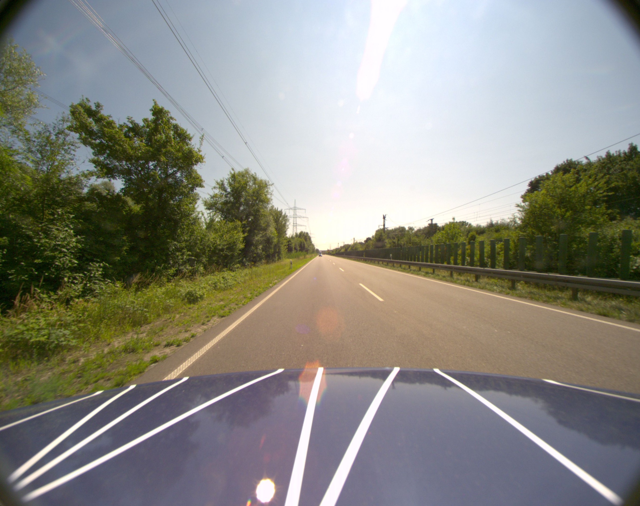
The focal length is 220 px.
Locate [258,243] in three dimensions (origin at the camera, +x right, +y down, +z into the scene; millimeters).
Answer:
(-6717, -1251, 24065)

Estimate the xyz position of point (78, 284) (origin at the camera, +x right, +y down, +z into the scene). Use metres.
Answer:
(-7.28, 0.87, 6.73)

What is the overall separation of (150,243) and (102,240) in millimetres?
2392

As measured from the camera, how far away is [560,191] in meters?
9.87

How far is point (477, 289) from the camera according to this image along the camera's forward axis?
9.18 meters

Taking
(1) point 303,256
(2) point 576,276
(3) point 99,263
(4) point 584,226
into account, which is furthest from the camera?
(1) point 303,256

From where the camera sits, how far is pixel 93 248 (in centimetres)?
754

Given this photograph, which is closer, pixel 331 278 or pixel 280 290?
pixel 280 290

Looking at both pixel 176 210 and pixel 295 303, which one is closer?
pixel 295 303

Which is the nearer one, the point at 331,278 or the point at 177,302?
the point at 177,302

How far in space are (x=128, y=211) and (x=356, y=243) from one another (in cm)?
6127

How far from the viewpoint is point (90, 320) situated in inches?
184

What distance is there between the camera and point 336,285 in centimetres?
1134

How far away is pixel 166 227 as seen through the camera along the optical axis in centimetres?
1055

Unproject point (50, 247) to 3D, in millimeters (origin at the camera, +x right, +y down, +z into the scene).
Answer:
(-7400, -210, 6132)

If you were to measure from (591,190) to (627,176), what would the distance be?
36916mm

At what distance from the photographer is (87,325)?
15.0ft

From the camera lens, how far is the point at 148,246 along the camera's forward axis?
34.0ft

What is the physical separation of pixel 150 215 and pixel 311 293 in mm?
7843

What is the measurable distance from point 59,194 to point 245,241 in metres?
16.0

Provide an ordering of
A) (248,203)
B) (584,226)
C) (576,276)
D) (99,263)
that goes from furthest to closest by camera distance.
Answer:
1. (248,203)
2. (584,226)
3. (576,276)
4. (99,263)

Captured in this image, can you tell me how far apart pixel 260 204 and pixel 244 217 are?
443cm

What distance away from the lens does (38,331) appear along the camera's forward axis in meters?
3.70
